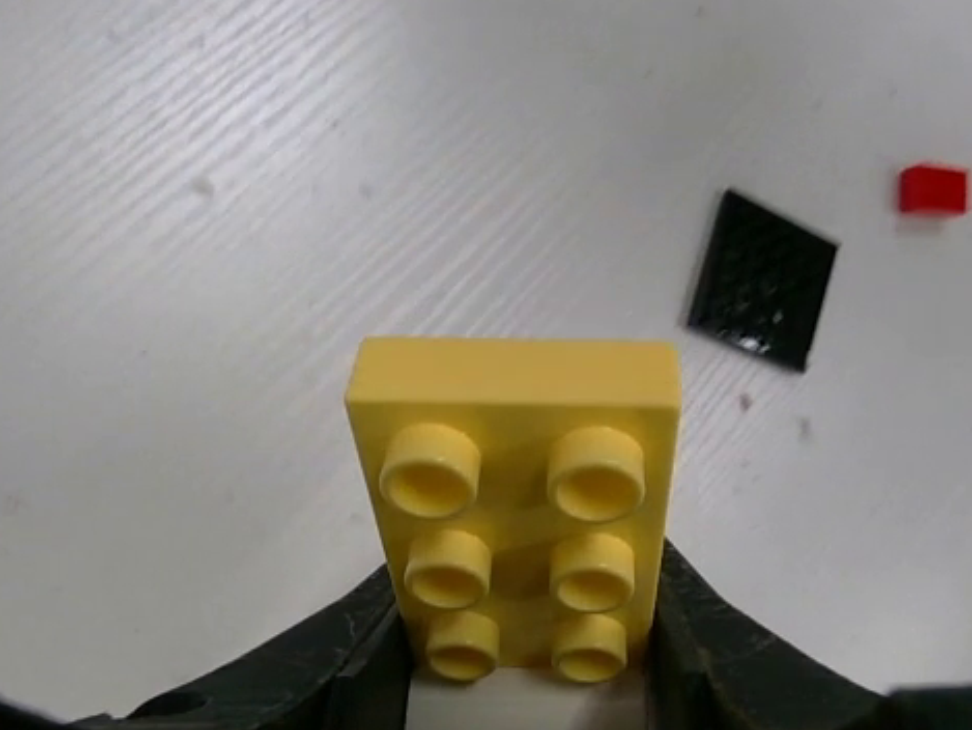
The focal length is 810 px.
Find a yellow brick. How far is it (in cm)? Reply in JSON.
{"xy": [512, 455], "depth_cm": 8.4}
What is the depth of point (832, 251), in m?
0.280
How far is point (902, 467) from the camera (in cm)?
30.1
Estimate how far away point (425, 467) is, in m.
0.083
